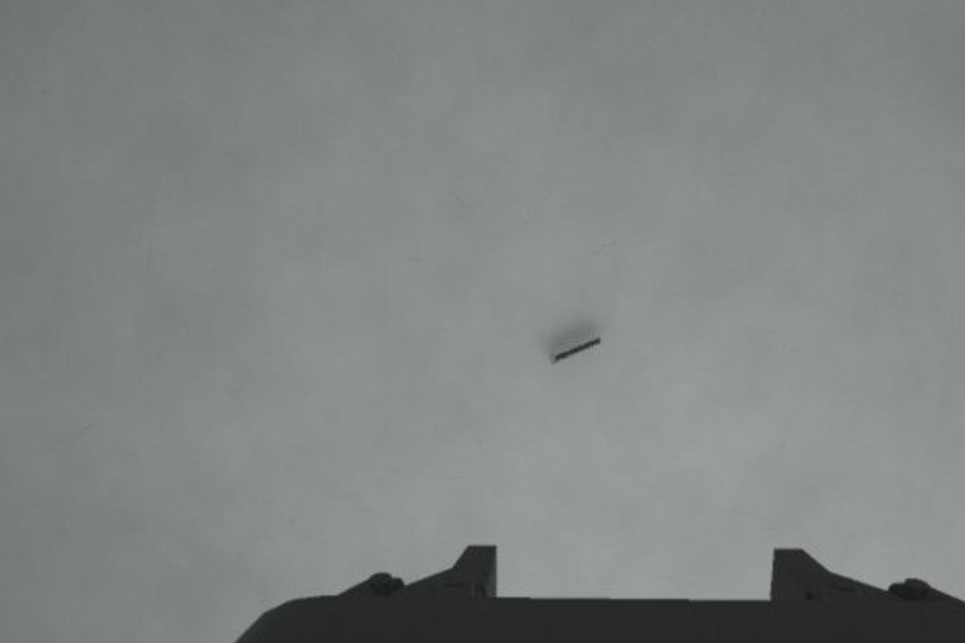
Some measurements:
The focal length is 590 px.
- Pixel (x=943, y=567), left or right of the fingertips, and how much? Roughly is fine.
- Probably 6 inches right.
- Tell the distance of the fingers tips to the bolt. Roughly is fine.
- 4 inches from the fingertips.
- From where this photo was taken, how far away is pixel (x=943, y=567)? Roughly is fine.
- That's 10 inches.
